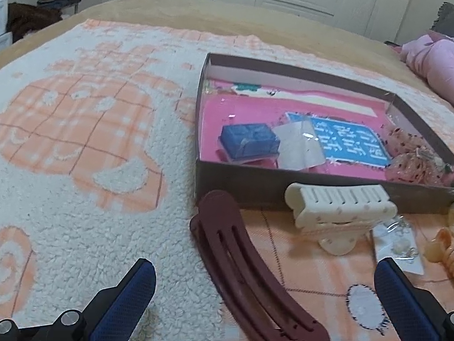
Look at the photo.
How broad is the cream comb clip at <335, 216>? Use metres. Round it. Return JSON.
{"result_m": 0.05}
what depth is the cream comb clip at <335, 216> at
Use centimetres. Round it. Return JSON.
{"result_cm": 16}
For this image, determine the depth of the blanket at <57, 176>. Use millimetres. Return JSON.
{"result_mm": 159}
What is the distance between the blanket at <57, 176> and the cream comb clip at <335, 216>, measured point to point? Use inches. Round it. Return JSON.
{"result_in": 8}
